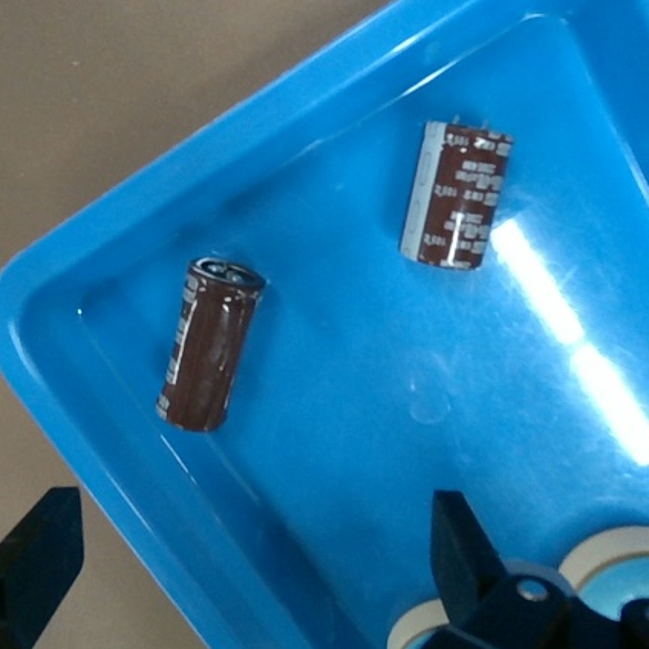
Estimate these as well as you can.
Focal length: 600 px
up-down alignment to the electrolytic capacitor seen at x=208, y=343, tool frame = 41 millimetres up
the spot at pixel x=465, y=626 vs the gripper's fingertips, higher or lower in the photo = lower
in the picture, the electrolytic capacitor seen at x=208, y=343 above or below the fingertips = above
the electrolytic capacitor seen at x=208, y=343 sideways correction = 20 millimetres to the left
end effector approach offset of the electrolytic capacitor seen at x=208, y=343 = 54 millimetres
